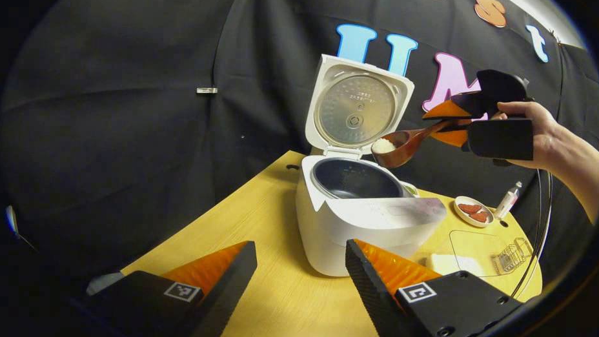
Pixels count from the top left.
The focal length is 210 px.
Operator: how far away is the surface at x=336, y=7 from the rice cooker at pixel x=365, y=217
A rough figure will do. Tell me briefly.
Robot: Around 36 in, point to point.
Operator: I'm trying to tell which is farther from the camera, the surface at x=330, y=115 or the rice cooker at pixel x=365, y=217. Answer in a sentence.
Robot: The surface at x=330, y=115, it's more distant.
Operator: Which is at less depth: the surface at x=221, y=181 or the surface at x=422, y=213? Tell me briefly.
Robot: Looks like the surface at x=422, y=213.
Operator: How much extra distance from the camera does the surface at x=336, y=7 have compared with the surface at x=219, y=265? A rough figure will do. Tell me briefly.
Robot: Approximately 19 in.
